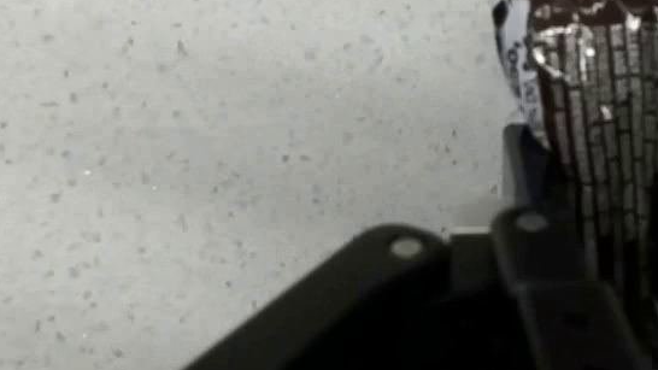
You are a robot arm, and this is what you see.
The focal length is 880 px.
Input: Compute the depth of the spot at pixel (x=527, y=0) in camera coordinates.
Options: 14.8 cm | 23.0 cm
Output: 14.8 cm
Input: depth from camera for the spot at pixel (x=548, y=212)
Options: 35.5 cm | 13.0 cm | 21.5 cm | 58.6 cm
Output: 13.0 cm
Input: Depth to the spot at pixel (x=481, y=122), please.
Options: 9.2 cm | 15.4 cm | 25.8 cm
Output: 25.8 cm
Input: Which one is more in the foreground, the spot at pixel (x=41, y=65) or the spot at pixel (x=533, y=66)?
Options: the spot at pixel (x=533, y=66) | the spot at pixel (x=41, y=65)
Output: the spot at pixel (x=533, y=66)
Input: how far away is the spot at pixel (x=617, y=218) from the camera in this shot
Options: 14.8 cm | 47.3 cm | 84.4 cm | 26.5 cm
Output: 14.8 cm
Input: Measure the spot at pixel (x=481, y=122) to the spot at pixel (x=617, y=218), straight line.
Options: 7.0 cm | 11.2 cm | 4.3 cm | 18.1 cm
Output: 11.2 cm
Input: Using depth, how far is the spot at pixel (x=548, y=212) from the spot at pixel (x=533, y=66)?
Options: 5.6 cm | 2.8 cm | 7.9 cm | 4.0 cm
Output: 2.8 cm
Input: Please report the distance between the lens and the spot at pixel (x=147, y=63).
Options: 26.2 cm | 12.0 cm
Output: 26.2 cm
